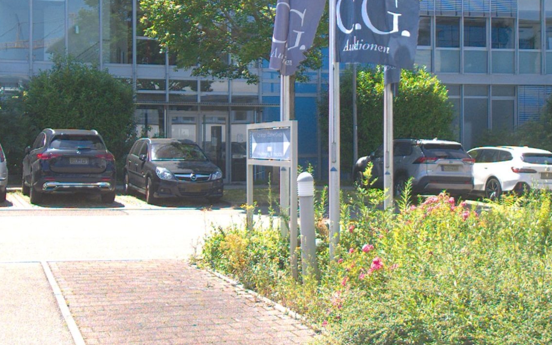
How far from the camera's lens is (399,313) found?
5.25 metres

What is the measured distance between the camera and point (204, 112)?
3366 cm

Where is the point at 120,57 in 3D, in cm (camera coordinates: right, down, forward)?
(-655, -458, 3246)

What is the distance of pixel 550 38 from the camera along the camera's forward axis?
32.3 metres

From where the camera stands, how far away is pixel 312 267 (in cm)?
775

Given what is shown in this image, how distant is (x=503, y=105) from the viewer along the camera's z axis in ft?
106

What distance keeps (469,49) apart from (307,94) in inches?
280

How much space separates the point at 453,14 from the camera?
103 feet

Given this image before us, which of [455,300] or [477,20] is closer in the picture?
[455,300]

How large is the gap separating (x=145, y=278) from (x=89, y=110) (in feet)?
49.9

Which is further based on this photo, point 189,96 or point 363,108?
point 189,96

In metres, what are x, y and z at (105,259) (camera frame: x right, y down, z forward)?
(-2.28, 1.10, 10.46)

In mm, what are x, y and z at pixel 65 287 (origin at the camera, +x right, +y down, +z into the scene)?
(-2184, 1132, 8095)

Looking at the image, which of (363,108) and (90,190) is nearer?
(90,190)

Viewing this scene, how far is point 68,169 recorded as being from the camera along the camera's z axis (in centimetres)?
1700

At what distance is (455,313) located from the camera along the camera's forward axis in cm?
507

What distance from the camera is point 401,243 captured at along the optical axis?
21.7 feet

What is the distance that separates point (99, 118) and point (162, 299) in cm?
1642

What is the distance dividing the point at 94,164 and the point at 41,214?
2084 millimetres

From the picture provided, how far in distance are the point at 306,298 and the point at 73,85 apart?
692 inches

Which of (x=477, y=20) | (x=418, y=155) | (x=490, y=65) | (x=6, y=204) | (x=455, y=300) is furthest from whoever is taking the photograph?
(x=477, y=20)

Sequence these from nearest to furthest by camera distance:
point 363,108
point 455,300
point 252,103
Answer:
1. point 455,300
2. point 363,108
3. point 252,103

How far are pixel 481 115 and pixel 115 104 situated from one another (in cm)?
1569
